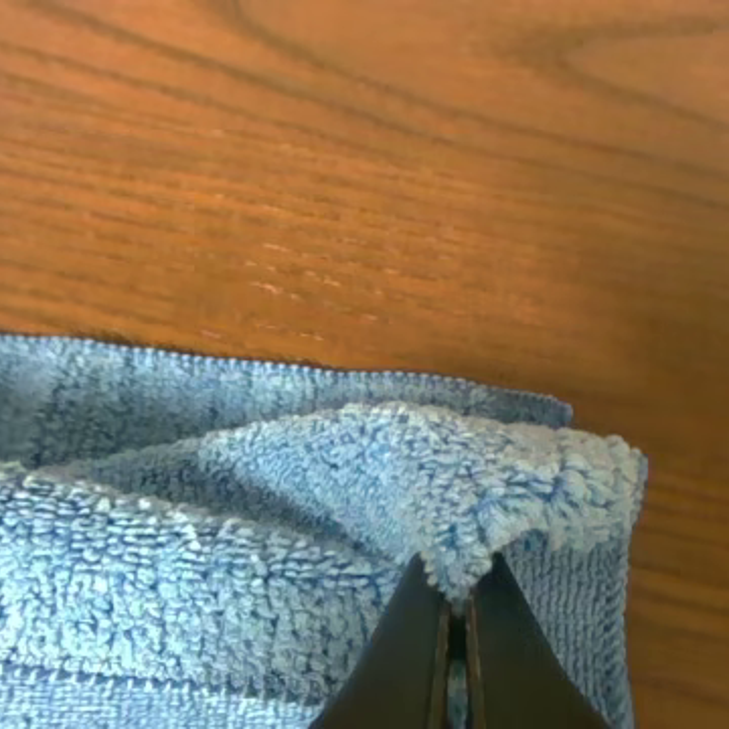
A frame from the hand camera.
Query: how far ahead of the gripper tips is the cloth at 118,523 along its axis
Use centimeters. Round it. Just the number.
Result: 3
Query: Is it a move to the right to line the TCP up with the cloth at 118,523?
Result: no
